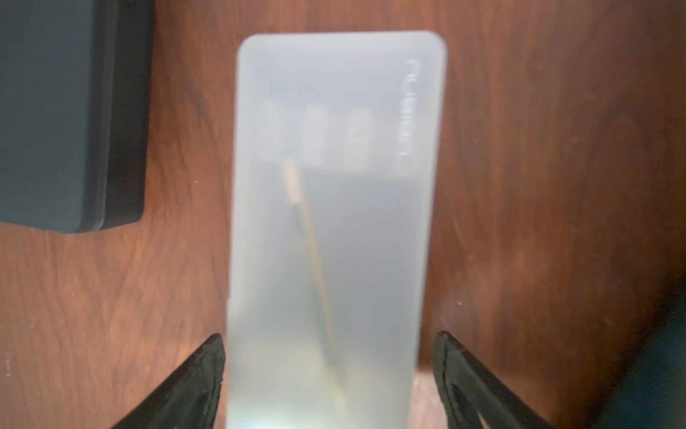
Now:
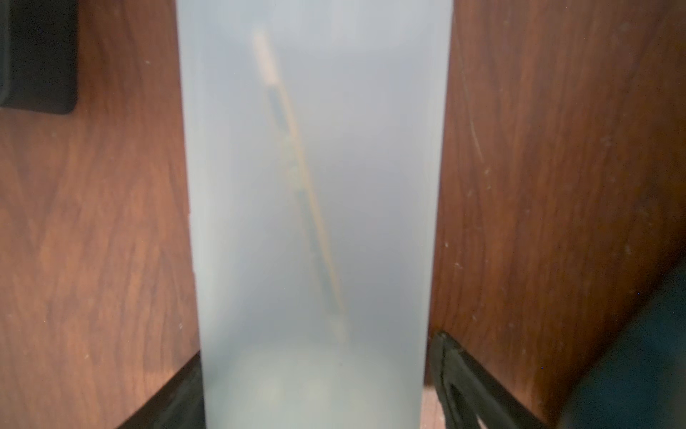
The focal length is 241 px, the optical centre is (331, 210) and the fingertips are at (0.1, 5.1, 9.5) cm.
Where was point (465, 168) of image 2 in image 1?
[451, 254]
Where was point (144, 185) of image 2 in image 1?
[192, 274]
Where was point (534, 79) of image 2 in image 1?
[503, 182]
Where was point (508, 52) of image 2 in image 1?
[479, 163]
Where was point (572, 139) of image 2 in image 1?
[542, 229]
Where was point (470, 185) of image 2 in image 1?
[457, 267]
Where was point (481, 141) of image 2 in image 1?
[463, 232]
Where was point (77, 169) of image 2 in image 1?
[141, 262]
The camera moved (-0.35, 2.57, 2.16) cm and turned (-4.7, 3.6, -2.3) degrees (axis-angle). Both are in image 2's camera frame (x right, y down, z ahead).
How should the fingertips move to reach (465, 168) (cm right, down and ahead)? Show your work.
In image 1: (451, 254)
Lens distortion: small, but non-square pixels can throw off triangulation
Estimated depth ≈ 8.9 cm
Right of the camera = (x - centre x) · depth / focal length = (465 - 331) · 8.9 / 241 = 4.9 cm
Down from the camera = (y - centre y) · depth / focal length = (168 - 210) · 8.9 / 241 = -1.6 cm
Offset = (right, down, depth) - fingertips = (4.9, -1.6, 8.9) - (0.1, 5.1, 9.5) = (4.8, -6.7, -0.6) cm
Between the fingers? no
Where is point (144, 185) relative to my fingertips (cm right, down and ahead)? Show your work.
In image 1: (192, 274)
Lens distortion: small, but non-square pixels can throw off triangulation
Estimated depth ≈ 9.4 cm
Right of the camera = (x - centre x) · depth / focal length = (144 - 331) · 9.4 / 241 = -7.3 cm
Down from the camera = (y - centre y) · depth / focal length = (185 - 210) · 9.4 / 241 = -1.0 cm
Offset = (right, down, depth) - fingertips = (-7.3, -1.0, 9.4) - (0.1, 5.1, 9.5) = (-7.4, -6.1, -0.1) cm
Between the fingers? no
